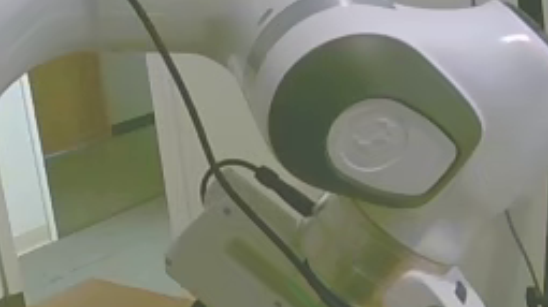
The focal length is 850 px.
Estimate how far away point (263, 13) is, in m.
0.444
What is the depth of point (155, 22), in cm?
48.0
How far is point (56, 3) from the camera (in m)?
0.440
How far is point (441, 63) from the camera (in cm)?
40.9
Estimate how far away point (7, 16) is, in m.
0.385
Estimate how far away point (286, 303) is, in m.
0.526
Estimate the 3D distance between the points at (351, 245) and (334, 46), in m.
0.132
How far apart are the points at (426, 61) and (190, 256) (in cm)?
21.0
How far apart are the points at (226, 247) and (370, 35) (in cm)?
18.9
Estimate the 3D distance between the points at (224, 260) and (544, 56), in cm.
22.4
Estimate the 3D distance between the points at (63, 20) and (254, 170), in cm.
15.1
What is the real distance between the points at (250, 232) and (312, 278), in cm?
4.8
